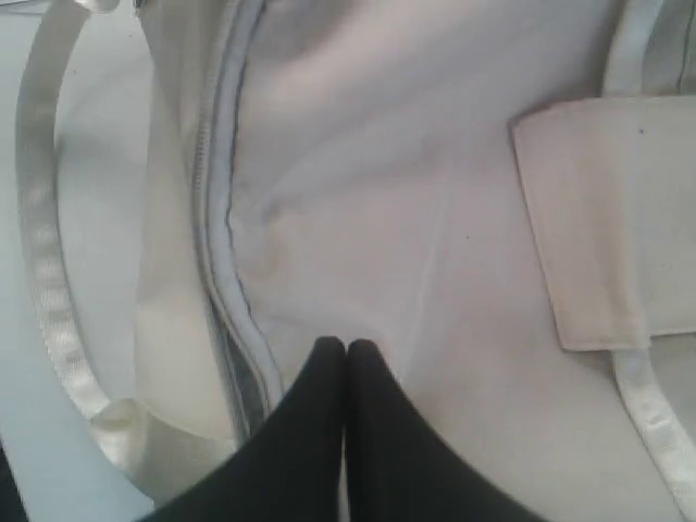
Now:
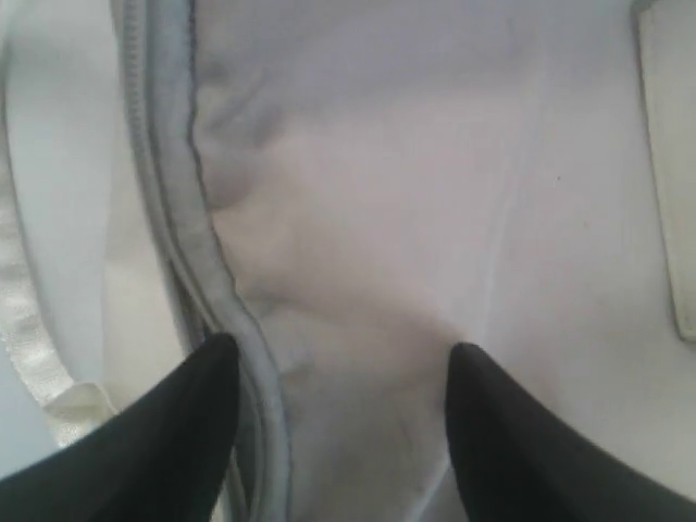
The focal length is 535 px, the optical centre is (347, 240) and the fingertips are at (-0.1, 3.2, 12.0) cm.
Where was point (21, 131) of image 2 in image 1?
[69, 203]
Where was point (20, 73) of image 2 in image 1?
[70, 158]
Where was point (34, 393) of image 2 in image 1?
[81, 409]
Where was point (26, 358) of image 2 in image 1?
[73, 382]
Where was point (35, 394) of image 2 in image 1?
[82, 410]
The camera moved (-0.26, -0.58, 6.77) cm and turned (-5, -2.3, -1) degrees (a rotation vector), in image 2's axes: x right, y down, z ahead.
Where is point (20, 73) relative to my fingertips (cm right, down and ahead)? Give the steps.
Same point in image 1: (70, 158)
Lens distortion: small
Corrected for the turn = (70, 158) rotated by (5, 2.3, 1) degrees = (94, 107)
Shift in x = 94 − 20 = 74 px
Pixels from centre = 94 − 347 = -253 px
Depth = (focal length × move right − pixels from centre × move ahead) ÷ shift = (535 × (-0.26) − (-253) × 6.77) ÷ 74 = (-139.1 − (-1712.81)) ÷ 74 = 1573.71 ÷ 74 = 21.3 cm
Right of the camera ≈ -12.9 cm
Down from the camera ≈ -6.6 cm
Offset = (right, down, depth) − fingertips = (-12.9, -6.6, 21.3) − (-0.1, 3.2, 12.0) = (-12.8, -9.8, 9.3) cm
Is that point where the fingertips would close? no
